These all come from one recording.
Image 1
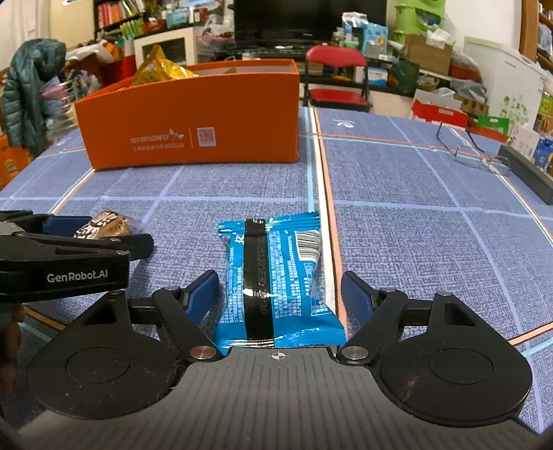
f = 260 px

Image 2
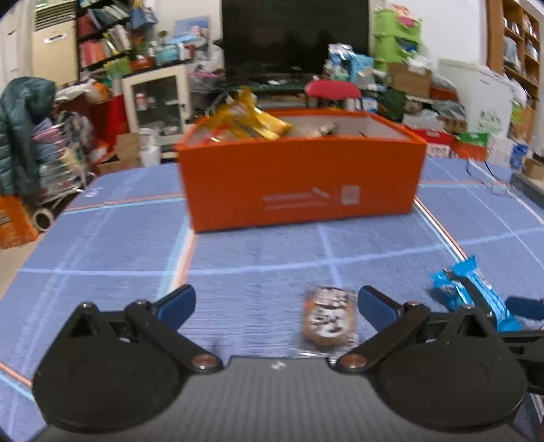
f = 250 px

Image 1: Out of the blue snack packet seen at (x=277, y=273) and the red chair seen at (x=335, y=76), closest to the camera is the blue snack packet.
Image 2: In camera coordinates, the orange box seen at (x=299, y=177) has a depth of 26.0 cm.
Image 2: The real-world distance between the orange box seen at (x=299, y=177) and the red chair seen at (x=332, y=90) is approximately 115.1 cm.
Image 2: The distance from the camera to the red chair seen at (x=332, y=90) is 117.3 cm.
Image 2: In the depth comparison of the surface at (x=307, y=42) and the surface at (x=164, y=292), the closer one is the surface at (x=164, y=292).
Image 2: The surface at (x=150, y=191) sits 38.6 cm from the camera.
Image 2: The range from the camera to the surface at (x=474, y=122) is 134.8 cm.
